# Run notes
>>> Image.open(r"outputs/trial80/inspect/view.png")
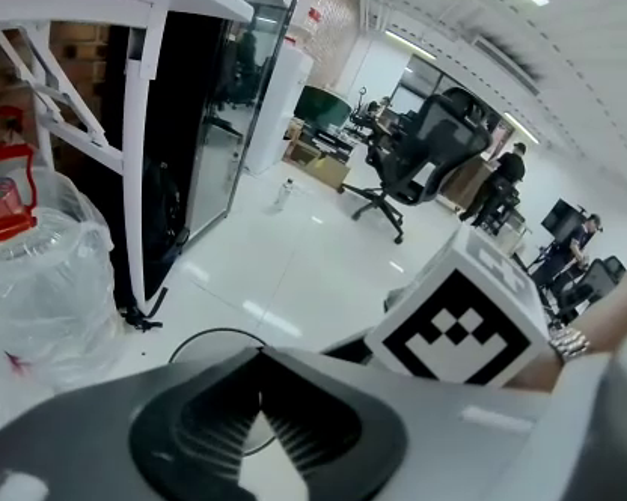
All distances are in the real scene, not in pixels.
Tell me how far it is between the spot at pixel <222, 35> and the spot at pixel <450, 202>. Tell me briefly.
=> Roughly 4621 millimeters.
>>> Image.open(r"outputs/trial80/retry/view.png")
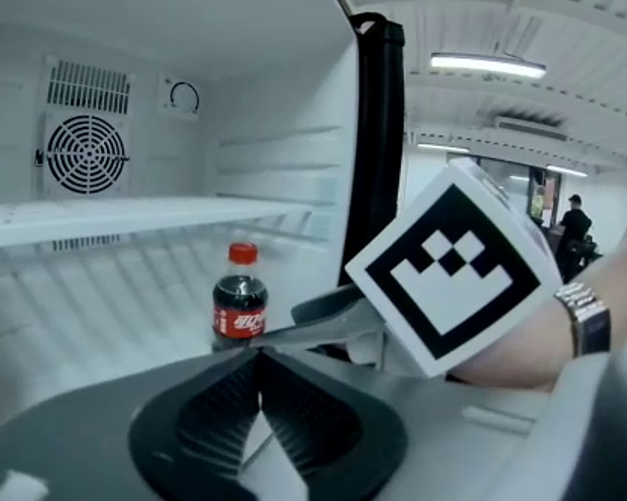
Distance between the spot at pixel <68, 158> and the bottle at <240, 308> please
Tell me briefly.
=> Around 225 millimeters.
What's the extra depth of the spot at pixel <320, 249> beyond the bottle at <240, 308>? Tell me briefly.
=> 41 millimeters, approximately.
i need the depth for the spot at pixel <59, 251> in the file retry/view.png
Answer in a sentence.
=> I'd estimate 137 millimeters.
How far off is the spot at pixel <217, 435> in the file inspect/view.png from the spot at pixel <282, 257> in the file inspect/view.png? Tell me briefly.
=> Approximately 977 millimeters.
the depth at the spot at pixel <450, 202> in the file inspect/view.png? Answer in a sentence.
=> The depth is 4067 millimeters.
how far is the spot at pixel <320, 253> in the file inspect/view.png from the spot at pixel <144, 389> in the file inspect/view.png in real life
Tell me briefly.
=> Best guess: 1165 millimeters.
